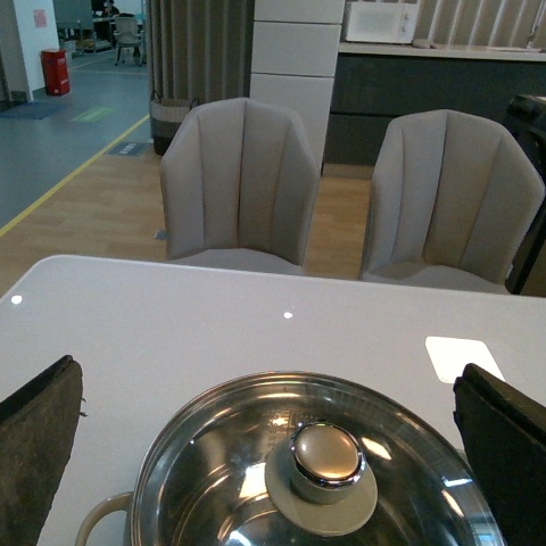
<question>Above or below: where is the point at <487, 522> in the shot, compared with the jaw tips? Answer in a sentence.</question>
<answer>The point at <487, 522> appears below the jaw tips in the shot.</answer>
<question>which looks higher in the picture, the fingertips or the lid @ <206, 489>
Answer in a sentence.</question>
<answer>In the picture, the fingertips appear higher than the lid @ <206, 489>.</answer>
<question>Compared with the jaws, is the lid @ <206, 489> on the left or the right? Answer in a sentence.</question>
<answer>In this image, the lid @ <206, 489> sits on the gripper's left.</answer>
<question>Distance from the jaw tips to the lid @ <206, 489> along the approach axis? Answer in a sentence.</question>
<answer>Ignoring sideways offset, the lid @ <206, 489> is ahead of the fingertips along the tool axis by 6.0 inches.</answer>
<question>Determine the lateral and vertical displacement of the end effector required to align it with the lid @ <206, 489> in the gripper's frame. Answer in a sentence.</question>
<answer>Aligning the claw with the lid @ <206, 489> in the gripper's frame takes 0.9 inches left and 10.1 inches down.</answer>
